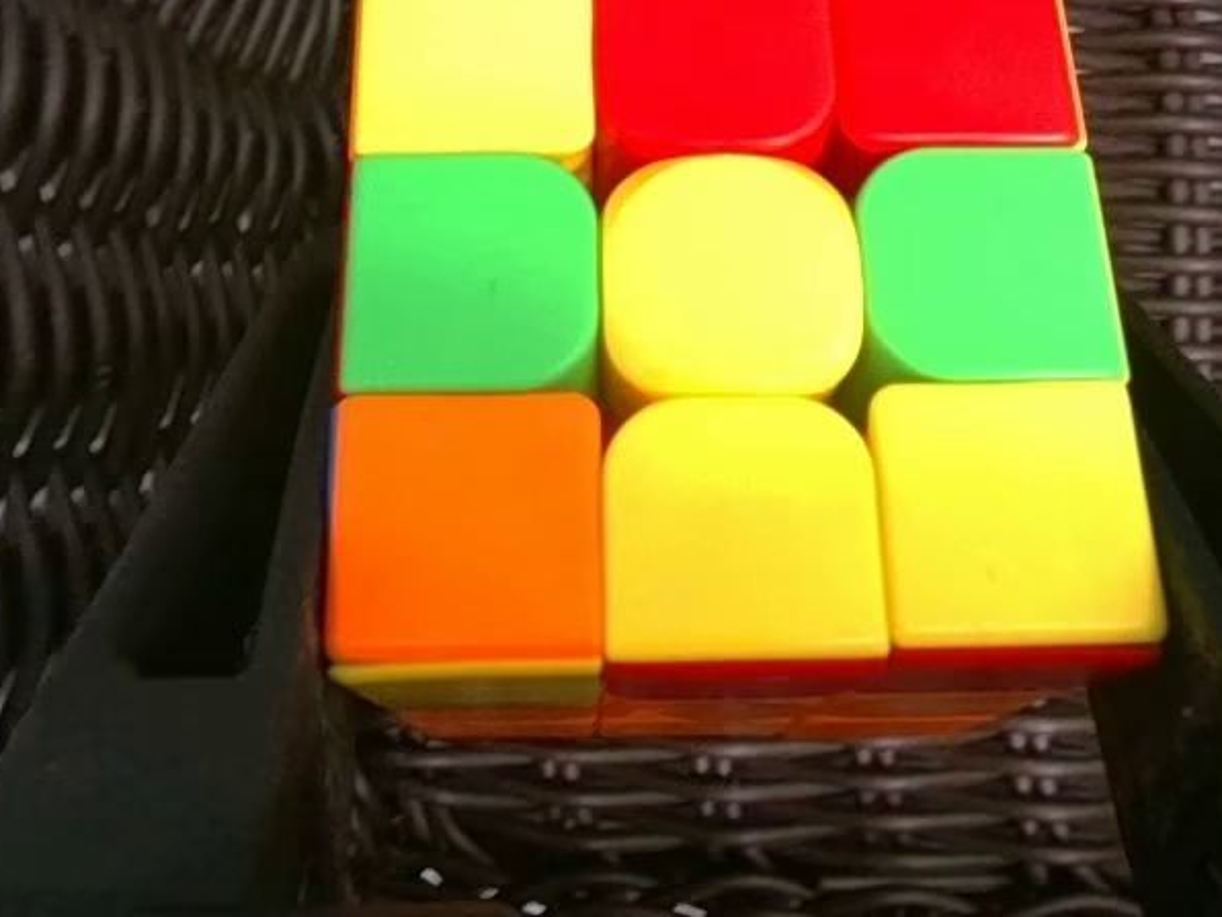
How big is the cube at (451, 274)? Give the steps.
Real span ≈ 1.9 cm
Edges: (345, 274), (597, 274)
Span in the image = 597 − 345 = 252 px
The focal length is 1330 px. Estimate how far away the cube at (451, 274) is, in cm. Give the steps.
Depth = focal length × real span ÷ span in the image = 1330 × 1.9 ÷ 252 = 10.0 cm
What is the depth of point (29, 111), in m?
0.12
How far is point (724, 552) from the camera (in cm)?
9.2
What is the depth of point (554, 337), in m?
0.10
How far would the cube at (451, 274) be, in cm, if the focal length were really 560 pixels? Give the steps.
Depth = focal length × real span ÷ span in the image = 560 × 1.9 ÷ 252 = 4.2 cm
